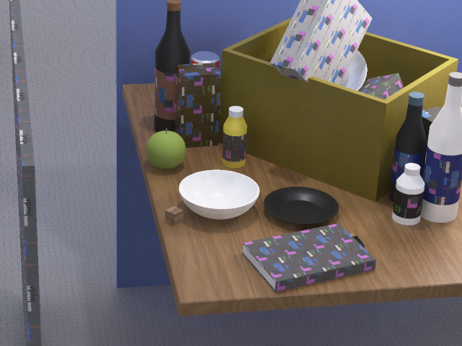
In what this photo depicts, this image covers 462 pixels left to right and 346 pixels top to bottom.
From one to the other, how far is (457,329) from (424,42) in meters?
0.745

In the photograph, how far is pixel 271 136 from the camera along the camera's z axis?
2565 mm

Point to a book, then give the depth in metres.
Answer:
(307, 256), 2.225 metres

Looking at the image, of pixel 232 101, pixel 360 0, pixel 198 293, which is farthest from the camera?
pixel 360 0

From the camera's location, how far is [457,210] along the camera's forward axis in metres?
2.416

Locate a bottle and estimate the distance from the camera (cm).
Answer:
(166, 68), 260.9 cm

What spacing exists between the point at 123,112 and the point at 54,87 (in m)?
1.414

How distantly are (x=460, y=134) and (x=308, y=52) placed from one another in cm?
34.7

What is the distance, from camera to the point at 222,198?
2437 mm

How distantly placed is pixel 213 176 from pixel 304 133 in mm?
215

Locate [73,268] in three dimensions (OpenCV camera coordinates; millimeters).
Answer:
(-429, 261, 3318)

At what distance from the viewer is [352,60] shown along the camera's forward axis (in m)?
2.622

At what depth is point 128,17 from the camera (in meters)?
2.885

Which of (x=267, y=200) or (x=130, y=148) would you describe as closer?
(x=267, y=200)

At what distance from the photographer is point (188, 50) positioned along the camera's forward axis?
2617mm

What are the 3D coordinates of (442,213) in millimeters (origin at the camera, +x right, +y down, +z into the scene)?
(416, 79, 2388)

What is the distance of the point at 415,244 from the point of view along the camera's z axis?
2323mm

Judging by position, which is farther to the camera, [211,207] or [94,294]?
[94,294]

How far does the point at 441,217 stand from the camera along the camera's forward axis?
239.2 centimetres
